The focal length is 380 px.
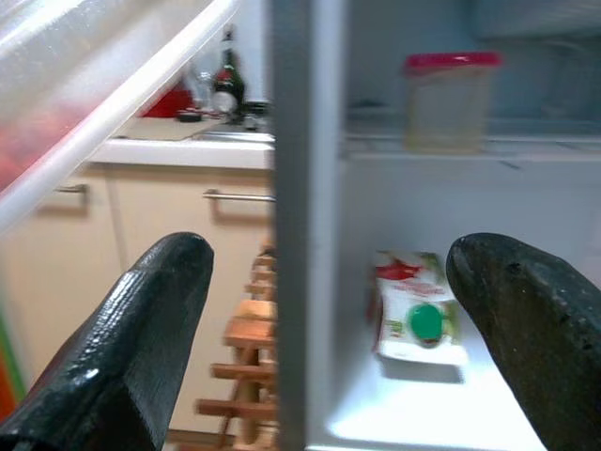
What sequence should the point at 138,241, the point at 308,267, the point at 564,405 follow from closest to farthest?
the point at 564,405, the point at 308,267, the point at 138,241

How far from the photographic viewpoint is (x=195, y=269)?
88mm

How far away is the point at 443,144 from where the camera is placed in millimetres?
322

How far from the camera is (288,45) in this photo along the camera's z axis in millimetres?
204

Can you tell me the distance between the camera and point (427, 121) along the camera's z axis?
1.032ft

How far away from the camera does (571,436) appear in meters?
0.064

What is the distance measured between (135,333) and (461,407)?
331 millimetres

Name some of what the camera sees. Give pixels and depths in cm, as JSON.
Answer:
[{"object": "green cap", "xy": [418, 318], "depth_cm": 33.5}]

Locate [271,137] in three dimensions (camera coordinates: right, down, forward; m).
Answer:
(-0.017, -0.049, 0.221)

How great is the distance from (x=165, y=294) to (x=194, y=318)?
0.063 ft

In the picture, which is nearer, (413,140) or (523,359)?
(523,359)

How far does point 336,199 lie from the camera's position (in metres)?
0.242

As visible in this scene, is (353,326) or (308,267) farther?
(353,326)

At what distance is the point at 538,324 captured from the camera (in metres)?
0.068

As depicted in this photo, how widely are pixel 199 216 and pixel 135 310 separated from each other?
0.663m

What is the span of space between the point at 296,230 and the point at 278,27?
0.379ft

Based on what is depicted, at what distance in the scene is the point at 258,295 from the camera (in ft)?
1.756

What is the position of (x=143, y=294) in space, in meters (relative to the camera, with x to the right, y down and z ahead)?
(-0.028, 0.013, 0.068)
